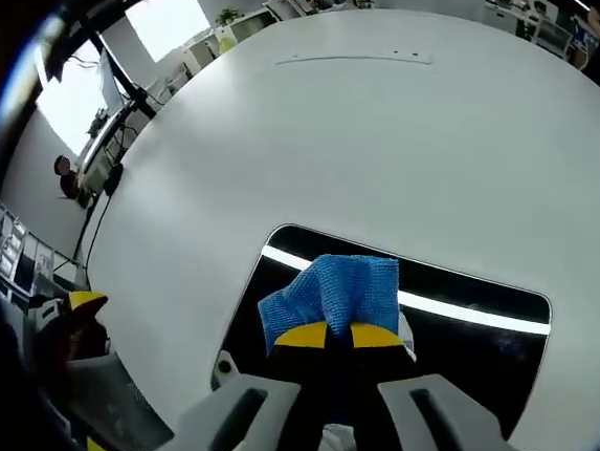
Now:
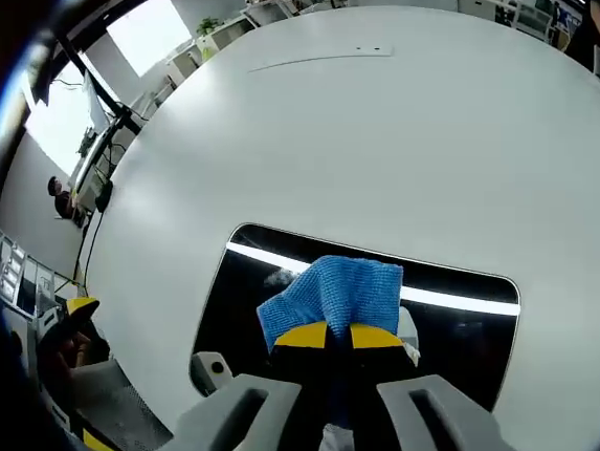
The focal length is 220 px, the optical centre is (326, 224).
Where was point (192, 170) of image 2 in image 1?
[211, 161]
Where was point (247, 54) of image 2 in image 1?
[267, 47]
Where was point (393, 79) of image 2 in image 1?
[423, 86]
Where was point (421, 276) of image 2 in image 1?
[457, 285]
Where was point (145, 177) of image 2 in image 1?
[156, 165]
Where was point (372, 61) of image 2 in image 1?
[400, 66]
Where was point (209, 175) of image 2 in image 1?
[232, 168]
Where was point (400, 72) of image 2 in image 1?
[430, 81]
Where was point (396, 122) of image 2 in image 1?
[430, 131]
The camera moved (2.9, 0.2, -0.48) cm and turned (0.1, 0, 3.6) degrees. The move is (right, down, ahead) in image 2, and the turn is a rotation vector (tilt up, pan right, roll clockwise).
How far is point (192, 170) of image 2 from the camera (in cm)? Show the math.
Same point in image 1: (211, 161)
Lens distortion: too large to triangulate
Estimated depth ≈ 25.0 cm
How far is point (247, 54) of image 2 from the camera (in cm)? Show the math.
Same point in image 1: (267, 47)
Lens distortion: too large to triangulate
Estimated depth ≈ 45.4 cm
